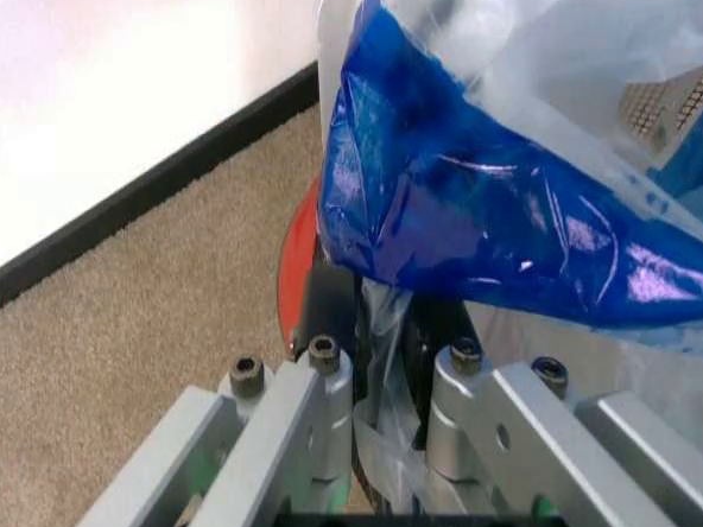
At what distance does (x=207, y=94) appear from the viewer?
0.446 metres

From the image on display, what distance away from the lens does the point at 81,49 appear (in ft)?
1.150

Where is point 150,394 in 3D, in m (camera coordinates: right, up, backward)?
(-0.249, -0.122, -0.469)

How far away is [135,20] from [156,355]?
292 mm

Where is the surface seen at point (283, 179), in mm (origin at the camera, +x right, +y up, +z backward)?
(-90, 83, -509)

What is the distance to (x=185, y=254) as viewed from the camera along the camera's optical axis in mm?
503

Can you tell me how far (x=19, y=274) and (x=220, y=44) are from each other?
364 mm

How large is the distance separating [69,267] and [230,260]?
23.4 centimetres

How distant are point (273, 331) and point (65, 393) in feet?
0.919

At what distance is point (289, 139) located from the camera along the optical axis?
1.702 ft

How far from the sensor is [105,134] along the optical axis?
1.396 ft

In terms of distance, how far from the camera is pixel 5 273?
0.483m

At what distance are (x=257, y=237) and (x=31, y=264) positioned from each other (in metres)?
0.303

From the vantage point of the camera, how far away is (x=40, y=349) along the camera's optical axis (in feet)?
1.625

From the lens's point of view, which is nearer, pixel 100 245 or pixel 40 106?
pixel 40 106

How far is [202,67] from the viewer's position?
1.375 ft

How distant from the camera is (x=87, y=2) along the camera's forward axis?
12.70 inches

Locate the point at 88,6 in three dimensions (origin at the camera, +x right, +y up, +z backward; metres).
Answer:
(-0.230, 0.169, -0.325)

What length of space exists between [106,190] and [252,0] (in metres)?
0.261
